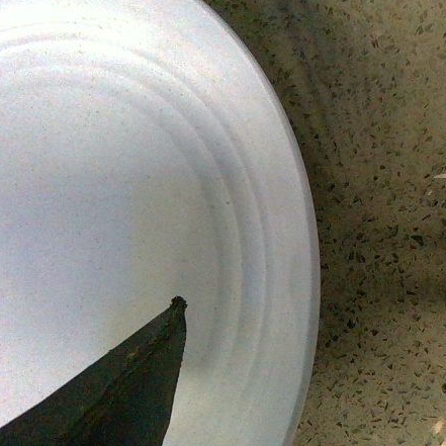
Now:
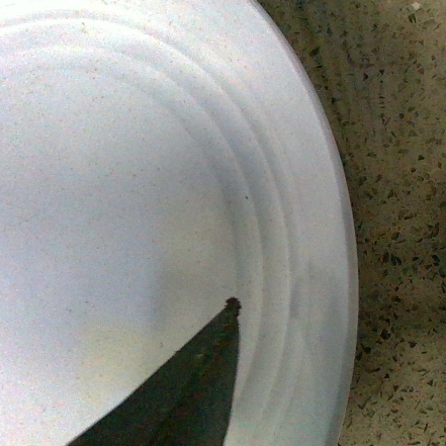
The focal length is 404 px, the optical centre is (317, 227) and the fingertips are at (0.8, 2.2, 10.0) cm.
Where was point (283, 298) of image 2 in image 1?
[259, 292]
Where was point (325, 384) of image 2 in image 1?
[295, 366]
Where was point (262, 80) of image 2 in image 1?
[241, 99]
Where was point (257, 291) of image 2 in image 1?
[237, 286]
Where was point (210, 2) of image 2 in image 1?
[194, 30]
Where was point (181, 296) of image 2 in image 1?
[169, 291]
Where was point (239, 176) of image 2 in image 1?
[221, 184]
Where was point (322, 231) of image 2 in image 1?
[291, 232]
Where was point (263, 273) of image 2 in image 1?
[242, 270]
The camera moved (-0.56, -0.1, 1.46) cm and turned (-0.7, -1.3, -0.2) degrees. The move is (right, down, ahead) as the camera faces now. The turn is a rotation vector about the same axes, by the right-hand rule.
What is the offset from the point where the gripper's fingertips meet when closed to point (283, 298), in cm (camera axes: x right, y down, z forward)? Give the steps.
In image 1: (259, 292)
Lens distortion: small
Corrected for the turn = (259, 292) rotated by (0.7, 1.3, 0.2) degrees = (268, 287)
Shift in x = 268 − 283 = -15 px
Pixels from centre = 268 − 317 = -49 px
Depth = (focal length × move right − pixels from centre × move ahead) / shift = (404 × (-0.56) − (-49) × 1.46) / (-15) = (-226.24 − (-71.54)) / (-15) = -154.7 / (-15) = 10.3 cm
Right of the camera = (x − centre x) × depth / focal length = (283 − 317) × 10.3 / 404 = -0.9 cm
Down from the camera = (y − centre y) × depth / focal length = (298 − 227) × 10.3 / 404 = 1.8 cm
Offset = (right, down, depth) − fingertips = (-0.9, 1.8, 10.3) − (0.8, 2.2, 10.0) = (-1.7, -0.4, 0.3) cm
If I closed now, would that point be between the fingertips? yes
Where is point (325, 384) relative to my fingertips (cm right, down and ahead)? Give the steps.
In image 1: (295, 366)
Lens distortion: small
Corrected for the turn = (295, 366) rotated by (0.7, 1.3, 0.2) degrees = (304, 360)
Shift in y = 360 − 384 = -24 px
Pixels from centre = 360 − 227 = 133 px
Depth = (focal length × move down − pixels from centre × move ahead) / shift = (404 × (-0.1) − 133 × 1.46) / (-24) = (-40.4 − 194.18) / (-24) = -234.58 / (-24) = 9.8 cm
Right of the camera = (x − centre x) × depth / focal length = (325 − 317) × 9.8 / 404 = 0.2 cm
Down from the camera = (y − centre y) × depth / focal length = (384 − 227) × 9.8 / 404 = 3.8 cm
Offset = (right, down, depth) − fingertips = (0.2, 3.8, 9.8) − (0.8, 2.2, 10.0) = (-0.6, 1.6, -0.2) cm
If I closed now, would that point be between the fingertips? maybe
